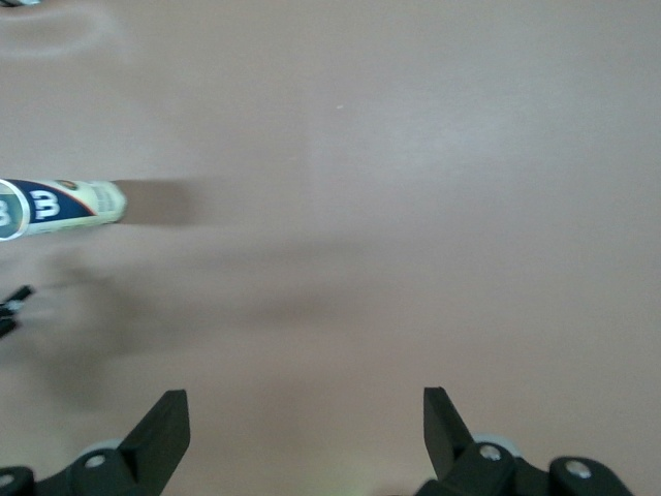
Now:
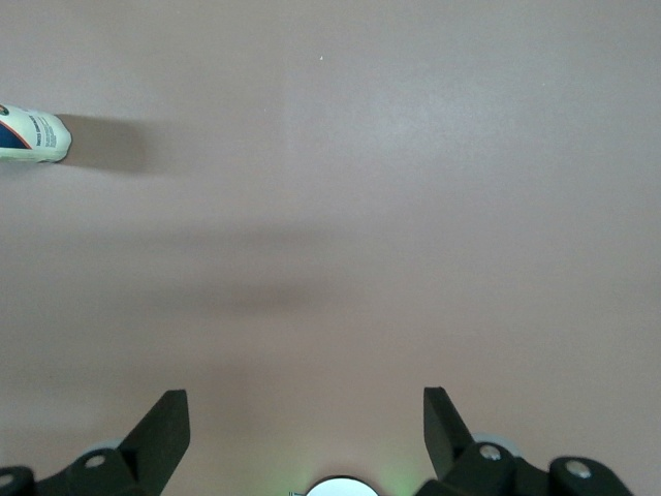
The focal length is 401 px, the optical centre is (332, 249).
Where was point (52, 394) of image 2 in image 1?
[122, 429]
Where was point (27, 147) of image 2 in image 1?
[92, 214]
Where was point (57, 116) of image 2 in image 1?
[114, 182]
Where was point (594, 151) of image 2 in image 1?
[608, 162]
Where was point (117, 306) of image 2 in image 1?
[174, 345]
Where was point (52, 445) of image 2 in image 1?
hidden
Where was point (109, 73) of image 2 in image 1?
[155, 141]
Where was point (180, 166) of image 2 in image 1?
[221, 215]
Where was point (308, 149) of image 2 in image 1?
[334, 188]
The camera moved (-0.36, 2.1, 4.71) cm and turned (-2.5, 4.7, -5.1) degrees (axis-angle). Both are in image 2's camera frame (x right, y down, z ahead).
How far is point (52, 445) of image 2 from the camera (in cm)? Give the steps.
In image 1: hidden, so can't triangulate
Depth ≈ 69.9 cm
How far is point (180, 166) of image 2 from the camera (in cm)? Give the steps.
In image 1: (221, 215)
Lens distortion: small
Without the rotation = (221, 215) rotated by (2.5, -4.7, 5.1) degrees = (188, 185)
Disparity in y = 185 - 166 = 19 px
Pixels from centre = 185 - 249 = -64 px
Depth = (focal length × move down - pixels from centre × move ahead) / disparity = (401 × 2.1 - (-64) × 4.71) / 19 = (842.1 - (-301.44)) / 19 = 1143.54 / 19 = 60.2 cm
